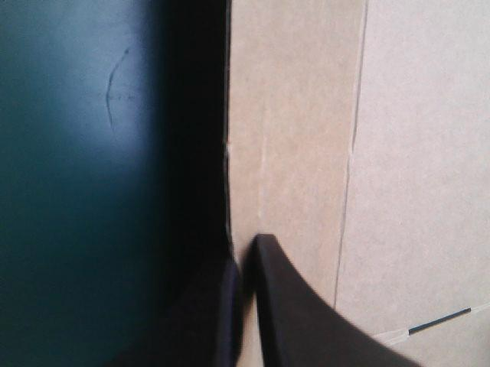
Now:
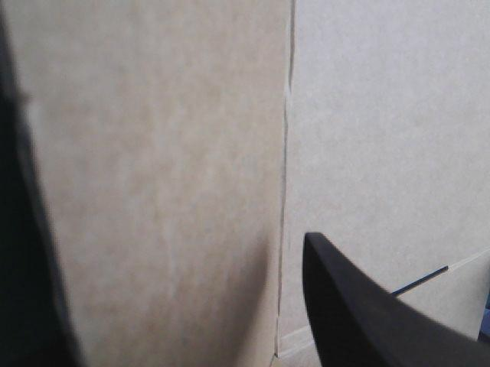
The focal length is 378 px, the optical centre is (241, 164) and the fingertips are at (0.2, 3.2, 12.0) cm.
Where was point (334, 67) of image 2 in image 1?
[384, 137]
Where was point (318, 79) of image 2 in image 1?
[373, 145]
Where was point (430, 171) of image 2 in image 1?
[455, 222]
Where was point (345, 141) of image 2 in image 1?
[390, 191]
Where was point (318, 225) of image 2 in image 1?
[366, 255]
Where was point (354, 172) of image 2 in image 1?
[395, 216]
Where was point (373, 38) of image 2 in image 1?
[412, 118]
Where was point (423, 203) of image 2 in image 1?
[449, 249]
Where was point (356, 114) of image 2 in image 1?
[398, 172]
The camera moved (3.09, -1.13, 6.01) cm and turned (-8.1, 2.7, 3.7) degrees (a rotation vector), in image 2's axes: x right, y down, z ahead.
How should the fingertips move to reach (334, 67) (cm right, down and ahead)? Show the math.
Match in image 1: (384, 137)
Lens distortion: small
With the camera's turn undone = (384, 137) rotated by (8.1, -2.7, -3.7) degrees = (363, 75)
Disparity in x = 363 - 334 = 29 px
Pixels from centre = 363 - 241 = 122 px
Depth = (focal length · move right - pixels from centre · move ahead) / disparity = (378 · 3.09 - 122 · 6.01) / 29 = (1168.02 - 733.22) / 29 = 434.8 / 29 = 15.0 cm
Right of the camera = (x - centre x) · depth / focal length = (334 - 241) · 15.0 / 378 = 3.7 cm
Down from the camera = (y - centre y) · depth / focal length = (67 - 164) · 15.0 / 378 = -3.8 cm
Offset = (right, down, depth) - fingertips = (3.7, -3.8, 15.0) - (0.2, 3.2, 12.0) = (3.5, -7.0, 3.0) cm
If I closed now, would that point be between the fingertips? no
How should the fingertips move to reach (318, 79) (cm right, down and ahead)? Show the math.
Match in image 1: (373, 145)
Lens distortion: small
With the camera's turn undone = (373, 145) rotated by (8.1, -2.7, -3.7) degrees = (352, 83)
Disparity in x = 352 - 318 = 34 px
Pixels from centre = 352 - 241 = 111 px
Depth = (focal length · move right - pixels from centre · move ahead) / disparity = (378 · 3.09 - 111 · 6.01) / 34 = (1168.02 - 667.11) / 34 = 500.91 / 34 = 14.7 cm
Right of the camera = (x - centre x) · depth / focal length = (318 - 241) · 14.7 / 378 = 3.0 cm
Down from the camera = (y - centre y) · depth / focal length = (79 - 164) · 14.7 / 378 = -3.3 cm
Offset = (right, down, depth) - fingertips = (3.0, -3.3, 14.7) - (0.2, 3.2, 12.0) = (2.8, -6.5, 2.7) cm
If I closed now, would that point be between the fingertips? no
